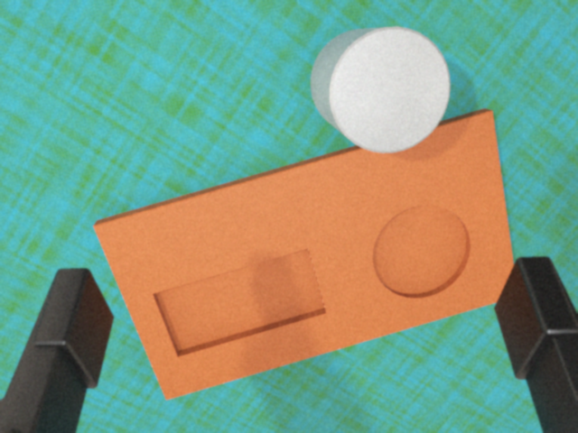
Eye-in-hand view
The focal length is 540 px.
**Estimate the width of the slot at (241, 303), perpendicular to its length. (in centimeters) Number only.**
3.6

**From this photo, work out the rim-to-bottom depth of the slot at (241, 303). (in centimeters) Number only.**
0.6

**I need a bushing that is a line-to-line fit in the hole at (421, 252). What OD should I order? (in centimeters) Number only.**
4.9

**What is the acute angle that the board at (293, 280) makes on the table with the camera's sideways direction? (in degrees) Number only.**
15

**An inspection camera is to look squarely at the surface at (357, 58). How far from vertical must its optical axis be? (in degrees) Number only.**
0

